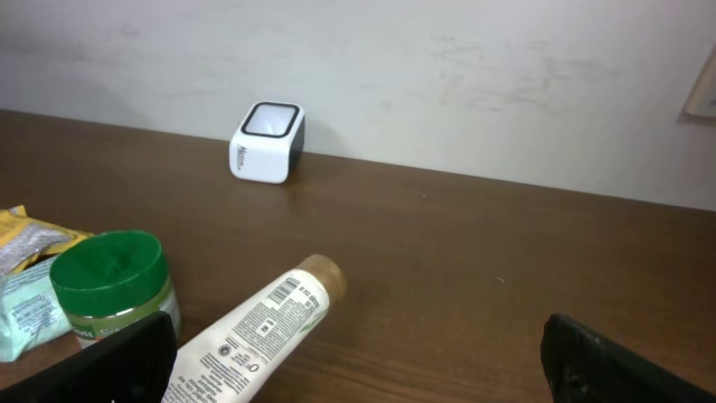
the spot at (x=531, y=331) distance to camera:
0.322 metres.
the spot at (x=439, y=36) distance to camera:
0.529 metres.
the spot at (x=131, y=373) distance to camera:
0.078 metres.
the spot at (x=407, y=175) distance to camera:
0.599 metres.
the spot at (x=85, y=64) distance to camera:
0.666 metres.
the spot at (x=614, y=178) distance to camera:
0.571 metres.
